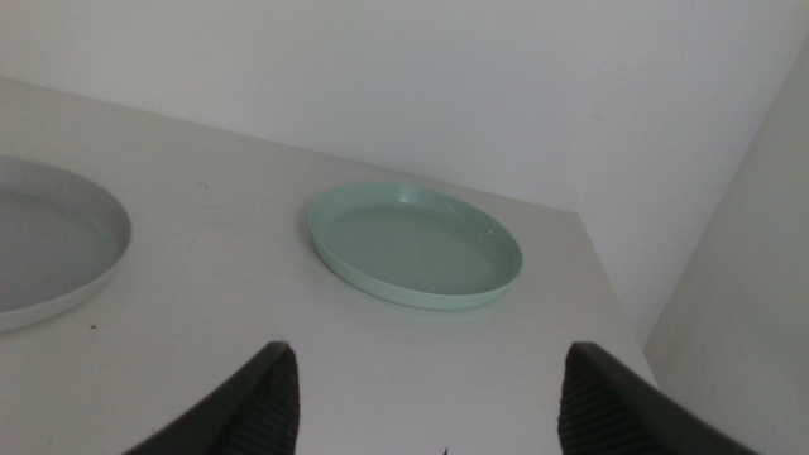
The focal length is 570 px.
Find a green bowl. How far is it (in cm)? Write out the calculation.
Pixel: (416, 244)
Edge pixels: (307, 215), (517, 276)
Size in the image = sqrt((517 - 307)^2 + (276 - 215)^2) = 219 px
Real size ≈ 18.2 cm
Distance from the camera = focal length * real size / size in the image = 570 * 18.2 / 219 = 47.4 cm
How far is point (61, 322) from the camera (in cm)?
33.6
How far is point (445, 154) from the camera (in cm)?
64.6
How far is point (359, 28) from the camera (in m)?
0.586
